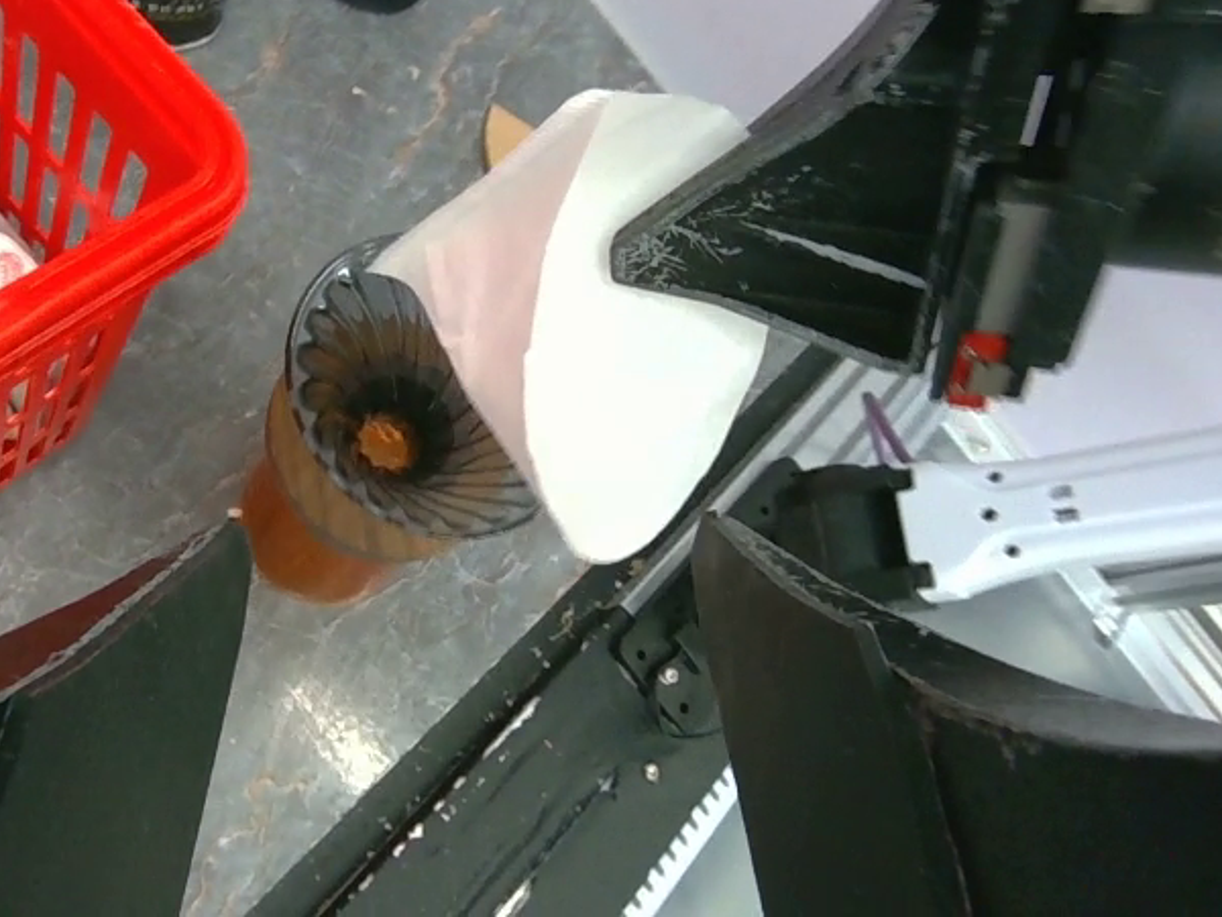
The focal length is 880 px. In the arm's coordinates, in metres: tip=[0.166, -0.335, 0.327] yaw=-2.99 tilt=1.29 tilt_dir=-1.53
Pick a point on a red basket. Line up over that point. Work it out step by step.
Red basket: at (27, 62)
Where the gripper would land: (222, 699)
Offset right in the image ≈ -0.107 m
Offset up in the image ≈ 0.175 m
Image right, in the arm's axes = (cos(yaw), sin(yaw)) = (cos(-2.99), sin(-2.99)) = (-0.989, -0.151)
Image up, in the arm's axes = (-sin(yaw), cos(yaw)) = (0.151, -0.989)
Move = offset right · image right + offset up · image up = -0.107 · (-0.989, -0.151) + 0.175 · (0.151, -0.989) = (0.132, -0.157) m
Goal = tip + move = (0.166, -0.335) + (0.132, -0.157) = (0.298, -0.492) m
Distance to move = √(0.132² + (-0.157)²) = 0.205 m
Already lined up (within 0.02 m)? 0.205 ≥ 0.02, so no
